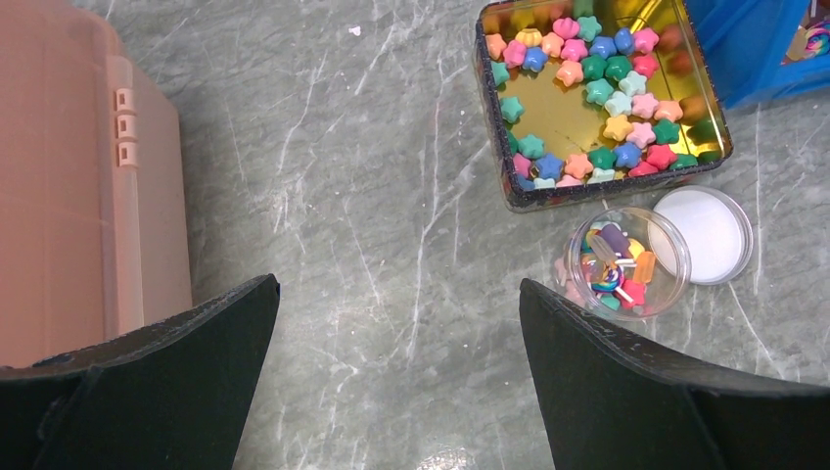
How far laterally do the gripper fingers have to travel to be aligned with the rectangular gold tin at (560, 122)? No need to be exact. right 5 inches
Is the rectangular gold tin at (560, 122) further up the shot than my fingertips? yes
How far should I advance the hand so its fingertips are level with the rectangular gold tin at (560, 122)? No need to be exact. 10 inches
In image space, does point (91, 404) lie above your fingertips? no
